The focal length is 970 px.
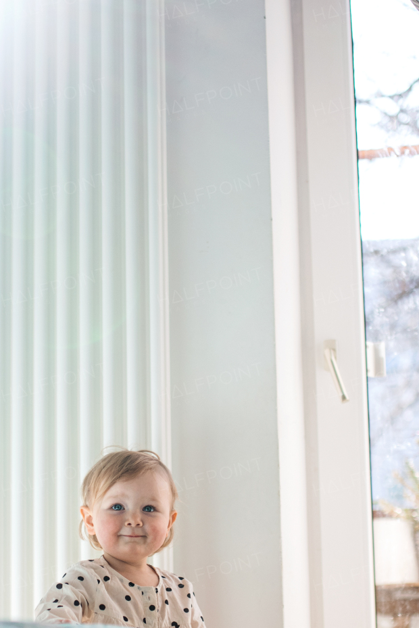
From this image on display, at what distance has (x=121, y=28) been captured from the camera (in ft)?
6.83

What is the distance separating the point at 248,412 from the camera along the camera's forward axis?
183 centimetres

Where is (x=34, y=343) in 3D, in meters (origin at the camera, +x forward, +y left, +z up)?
(1.95, 0.35, -0.06)

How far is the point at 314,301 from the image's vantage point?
214cm

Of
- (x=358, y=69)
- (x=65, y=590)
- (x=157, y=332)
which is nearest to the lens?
(x=65, y=590)

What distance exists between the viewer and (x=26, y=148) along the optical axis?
2076mm

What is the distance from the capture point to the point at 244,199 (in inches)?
76.4

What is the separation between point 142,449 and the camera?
1.82 meters

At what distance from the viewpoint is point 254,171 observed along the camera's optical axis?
6.39 ft

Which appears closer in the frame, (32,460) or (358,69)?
(32,460)

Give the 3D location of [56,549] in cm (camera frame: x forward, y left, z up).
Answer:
(182, 30, -46)

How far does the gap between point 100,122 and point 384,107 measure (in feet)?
2.10

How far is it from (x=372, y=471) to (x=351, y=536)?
0.48ft

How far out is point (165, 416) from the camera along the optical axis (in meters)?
1.85

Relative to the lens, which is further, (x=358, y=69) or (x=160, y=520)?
(x=358, y=69)

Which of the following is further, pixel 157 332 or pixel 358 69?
pixel 358 69

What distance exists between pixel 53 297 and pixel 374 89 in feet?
2.83

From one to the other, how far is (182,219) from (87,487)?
578 mm

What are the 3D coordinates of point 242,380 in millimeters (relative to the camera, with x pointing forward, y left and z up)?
(1850, -62, -127)

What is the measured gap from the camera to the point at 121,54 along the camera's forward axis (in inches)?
81.6

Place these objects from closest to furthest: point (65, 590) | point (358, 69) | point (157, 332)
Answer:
1. point (65, 590)
2. point (157, 332)
3. point (358, 69)

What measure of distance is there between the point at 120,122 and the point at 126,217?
208 millimetres

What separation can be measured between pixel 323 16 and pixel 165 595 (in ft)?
4.43
